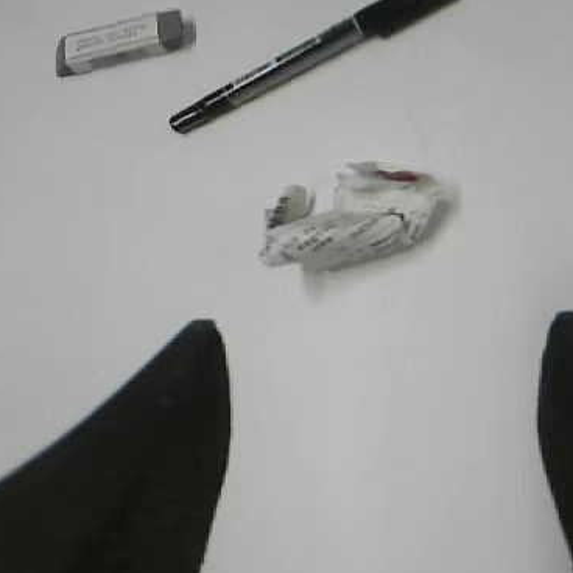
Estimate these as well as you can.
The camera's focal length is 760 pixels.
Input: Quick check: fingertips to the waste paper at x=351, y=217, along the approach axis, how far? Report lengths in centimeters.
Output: Something like 15.9cm.
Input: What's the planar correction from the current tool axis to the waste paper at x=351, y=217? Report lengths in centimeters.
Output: The gripper should go 1.0cm to the left and 4.4cm down.
